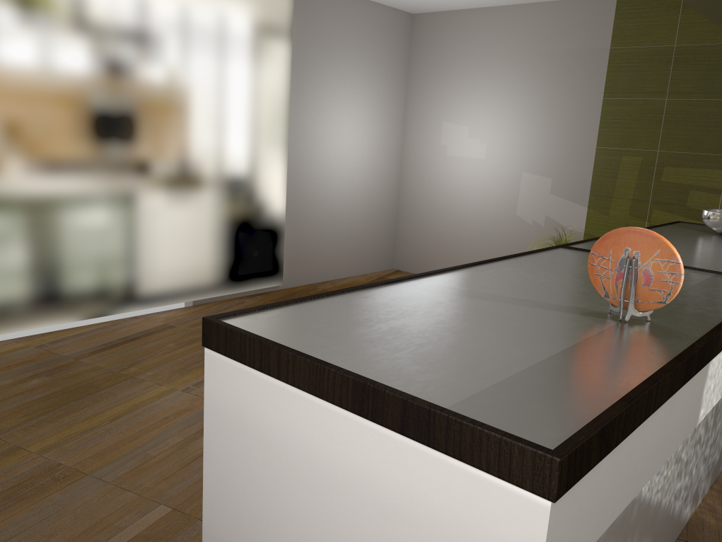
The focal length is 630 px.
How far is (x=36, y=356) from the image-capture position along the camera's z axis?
388 cm

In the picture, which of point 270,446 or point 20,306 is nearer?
point 270,446

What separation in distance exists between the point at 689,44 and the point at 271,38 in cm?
336

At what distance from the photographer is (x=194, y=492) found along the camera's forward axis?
8.40ft

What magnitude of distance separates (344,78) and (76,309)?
3.25 meters

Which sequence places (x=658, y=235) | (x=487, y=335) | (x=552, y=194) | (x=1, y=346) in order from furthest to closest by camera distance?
1. (x=552, y=194)
2. (x=1, y=346)
3. (x=658, y=235)
4. (x=487, y=335)

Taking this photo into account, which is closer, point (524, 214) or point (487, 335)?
point (487, 335)

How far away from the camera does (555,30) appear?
564cm

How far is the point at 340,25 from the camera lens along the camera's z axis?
5.86 m

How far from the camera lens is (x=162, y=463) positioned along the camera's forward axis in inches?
109

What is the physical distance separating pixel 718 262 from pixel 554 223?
3.86 m

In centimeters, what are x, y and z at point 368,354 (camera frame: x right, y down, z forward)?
(1, 13, 98)

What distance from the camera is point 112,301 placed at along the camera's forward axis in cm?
463

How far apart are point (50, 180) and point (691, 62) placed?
4843 millimetres

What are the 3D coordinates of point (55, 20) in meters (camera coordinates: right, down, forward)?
(-1.94, -1.59, 3.98)

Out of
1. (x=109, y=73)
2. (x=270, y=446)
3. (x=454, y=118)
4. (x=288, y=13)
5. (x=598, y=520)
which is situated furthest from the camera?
(x=454, y=118)

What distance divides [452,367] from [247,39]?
473 cm

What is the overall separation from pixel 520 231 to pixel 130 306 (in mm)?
3620

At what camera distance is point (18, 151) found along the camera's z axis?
3.96m

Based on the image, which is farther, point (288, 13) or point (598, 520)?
point (288, 13)

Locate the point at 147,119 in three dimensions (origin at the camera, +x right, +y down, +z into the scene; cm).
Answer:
(-156, -111, 457)

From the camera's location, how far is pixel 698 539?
2466mm

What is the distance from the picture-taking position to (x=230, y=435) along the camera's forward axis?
43.0 inches
